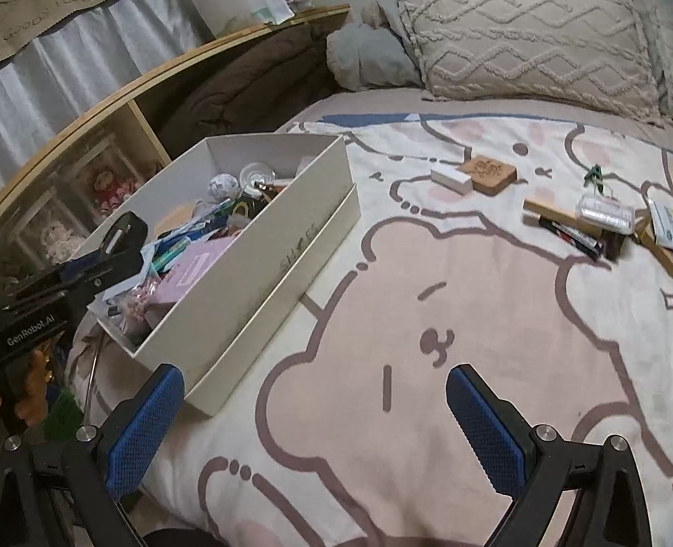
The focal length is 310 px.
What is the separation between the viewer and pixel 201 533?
18.1 cm

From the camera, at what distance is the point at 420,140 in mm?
479

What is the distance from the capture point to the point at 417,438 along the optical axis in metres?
0.191

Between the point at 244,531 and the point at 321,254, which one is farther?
the point at 321,254

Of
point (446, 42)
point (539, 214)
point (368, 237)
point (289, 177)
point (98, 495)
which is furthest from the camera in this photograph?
point (446, 42)

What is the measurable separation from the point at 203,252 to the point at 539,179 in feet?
1.384

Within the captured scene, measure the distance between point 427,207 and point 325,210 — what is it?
0.133 m

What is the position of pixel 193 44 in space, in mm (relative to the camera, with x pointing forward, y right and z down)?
(767, -474, -794)

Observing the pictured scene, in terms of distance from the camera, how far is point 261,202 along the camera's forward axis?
345 mm

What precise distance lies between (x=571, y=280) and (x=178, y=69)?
0.802m

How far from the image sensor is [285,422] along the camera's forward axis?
8.95 inches

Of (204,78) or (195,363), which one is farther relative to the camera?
(204,78)

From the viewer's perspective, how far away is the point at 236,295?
0.246 metres

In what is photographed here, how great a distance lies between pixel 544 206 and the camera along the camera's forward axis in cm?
26.8

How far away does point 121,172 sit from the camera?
1.909 feet

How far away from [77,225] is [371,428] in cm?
69.6

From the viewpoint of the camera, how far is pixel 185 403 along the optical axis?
0.267 meters

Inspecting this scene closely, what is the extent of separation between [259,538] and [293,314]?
0.217m

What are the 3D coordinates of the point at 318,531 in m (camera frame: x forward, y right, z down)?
(0.158, -0.009, 0.177)

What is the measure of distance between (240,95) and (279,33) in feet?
0.988

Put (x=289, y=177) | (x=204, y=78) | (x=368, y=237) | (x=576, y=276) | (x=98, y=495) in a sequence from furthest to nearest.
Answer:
(x=204, y=78) > (x=289, y=177) > (x=368, y=237) > (x=576, y=276) > (x=98, y=495)

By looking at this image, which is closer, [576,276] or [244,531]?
[244,531]

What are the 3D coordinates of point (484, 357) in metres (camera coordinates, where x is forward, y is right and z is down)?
(0.218, 0.116, 0.065)
